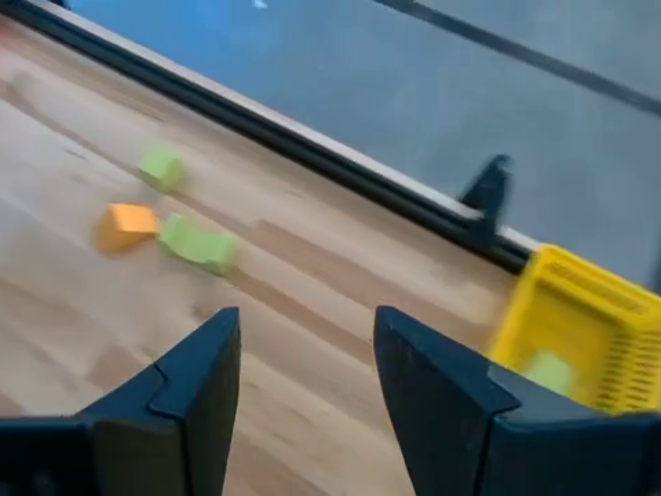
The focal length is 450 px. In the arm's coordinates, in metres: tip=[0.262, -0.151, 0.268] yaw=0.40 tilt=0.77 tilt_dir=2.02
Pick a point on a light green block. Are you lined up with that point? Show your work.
Light green block: pixel (550, 371)
Going straight down, the gripper lands at: (299, 409)
Error right in the picture: about 0.199 m
Error up in the picture: about 0.026 m
Picture right, in the arm's axes = (cos(yaw), sin(yaw)) = (cos(0.40), sin(0.40)) = (0.921, 0.389)
Picture up, in the arm's axes = (-sin(yaw), cos(yaw)) = (-0.389, 0.921)
Move = error right * picture right + error up * picture up = 0.199 * (0.921, 0.389) + 0.026 * (-0.389, 0.921) = (0.173, 0.101) m
Goal = tip + move = (0.262, -0.151) + (0.173, 0.101) = (0.435, -0.050) m
Distance to move = sqrt(0.173^2 + 0.101^2) = 0.200 m
Lined up (within 0.02 m)? 0.200 >= 0.02, so no
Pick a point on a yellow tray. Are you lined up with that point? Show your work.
Yellow tray: pixel (592, 328)
Going straight down, the gripper lands at: (299, 409)
Error right in the picture: about 0.258 m
Error up in the picture: about 0.065 m
Picture right, in the arm's axes = (cos(yaw), sin(yaw)) = (cos(0.40), sin(0.40)) = (0.921, 0.389)
Picture up, in the arm's axes = (-sin(yaw), cos(yaw)) = (-0.389, 0.921)
Move = error right * picture right + error up * picture up = 0.258 * (0.921, 0.389) + 0.065 * (-0.389, 0.921) = (0.212, 0.160) m
Goal = tip + move = (0.262, -0.151) + (0.212, 0.160) = (0.474, 0.009) m
Distance to move = sqrt(0.212^2 + 0.160^2) = 0.266 m
Lined up (within 0.02 m)? 0.266 >= 0.02, so no
